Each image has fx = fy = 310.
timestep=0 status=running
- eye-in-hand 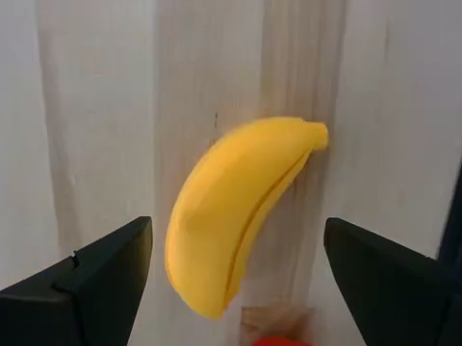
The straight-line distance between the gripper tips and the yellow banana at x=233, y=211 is 2 centimeters.
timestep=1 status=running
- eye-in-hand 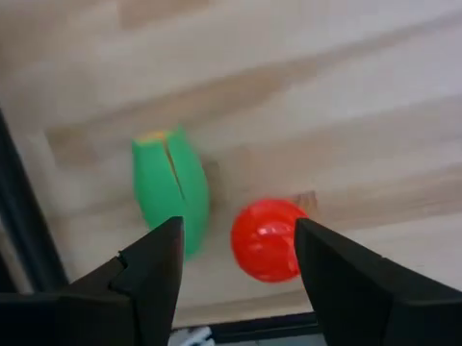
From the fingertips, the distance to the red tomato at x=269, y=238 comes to 9 centimeters.
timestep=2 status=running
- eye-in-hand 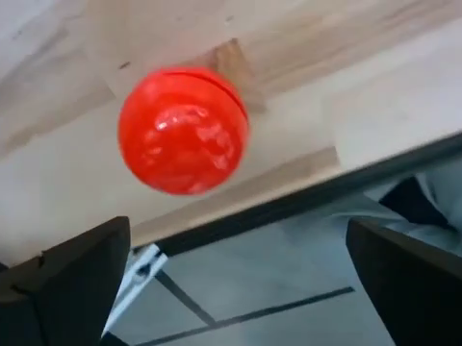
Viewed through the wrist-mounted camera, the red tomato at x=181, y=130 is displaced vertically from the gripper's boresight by 3 centimeters up.
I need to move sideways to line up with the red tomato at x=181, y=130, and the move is 2 centimeters to the left.
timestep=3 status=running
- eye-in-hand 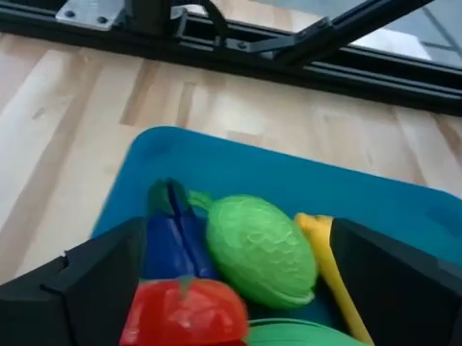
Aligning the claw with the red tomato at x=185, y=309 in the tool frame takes 2 centimeters to the left and 4 centimeters down.
